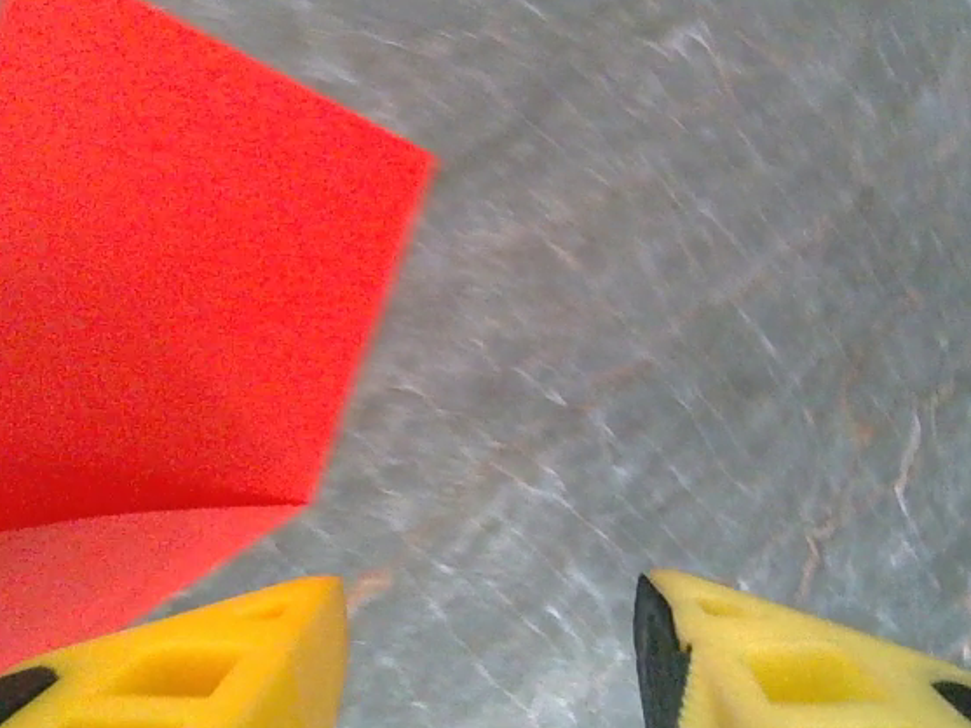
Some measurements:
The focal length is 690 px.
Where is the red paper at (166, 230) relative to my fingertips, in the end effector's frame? left 0.068 m / up 0.033 m / forward 0.072 m
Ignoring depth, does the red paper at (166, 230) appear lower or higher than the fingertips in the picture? higher
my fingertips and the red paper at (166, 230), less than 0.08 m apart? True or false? false
